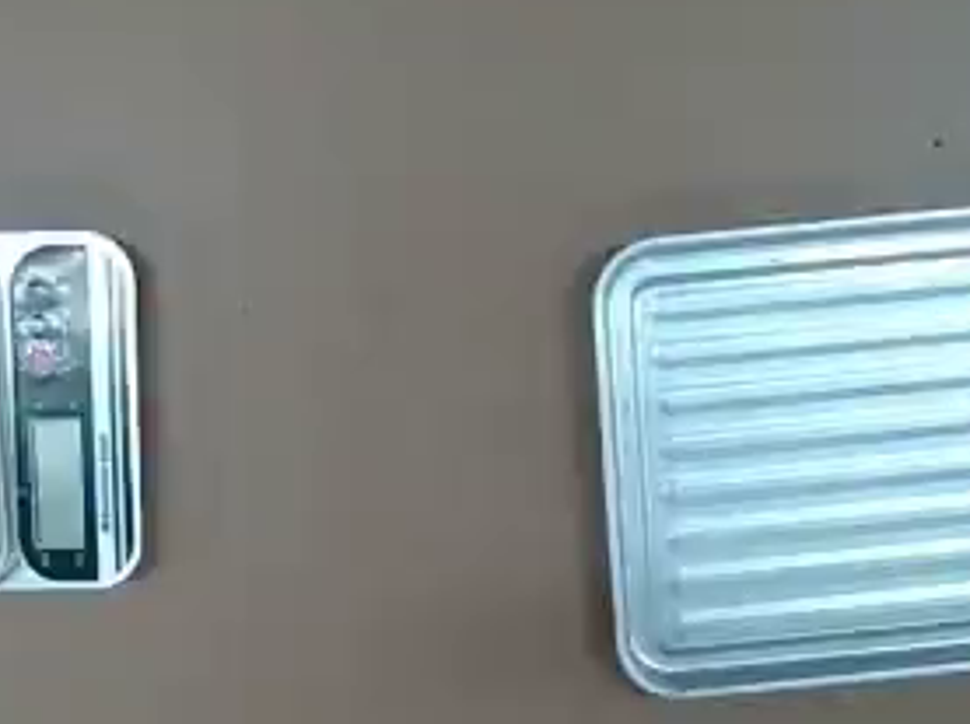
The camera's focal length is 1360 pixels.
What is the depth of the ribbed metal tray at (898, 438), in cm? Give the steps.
True size ≈ 19.7 cm
Edges: (888, 219), (927, 672)
Size in the image = sqrt((927 - 888)^2 + (672 - 219)^2) = 455 px
Depth = focal length * true size / size in the image = 1360 * 19.7 / 455 = 58.9 cm
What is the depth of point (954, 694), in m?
0.606
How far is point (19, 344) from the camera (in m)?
0.563
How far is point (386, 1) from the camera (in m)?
0.559
